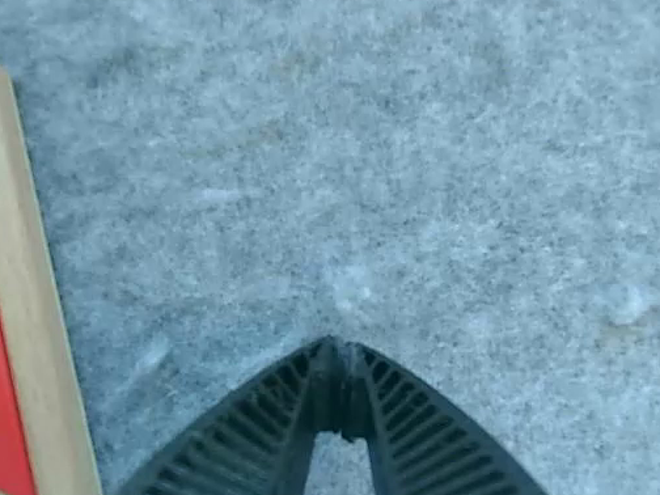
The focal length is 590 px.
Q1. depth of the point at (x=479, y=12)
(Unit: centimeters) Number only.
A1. 15.9

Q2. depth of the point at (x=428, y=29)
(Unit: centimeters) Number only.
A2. 15.9

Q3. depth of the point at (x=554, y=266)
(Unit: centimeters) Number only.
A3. 14.7

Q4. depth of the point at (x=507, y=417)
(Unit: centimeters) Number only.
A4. 14.2

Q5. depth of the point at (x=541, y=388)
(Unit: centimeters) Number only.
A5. 14.3

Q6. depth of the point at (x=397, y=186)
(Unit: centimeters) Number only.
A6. 15.3

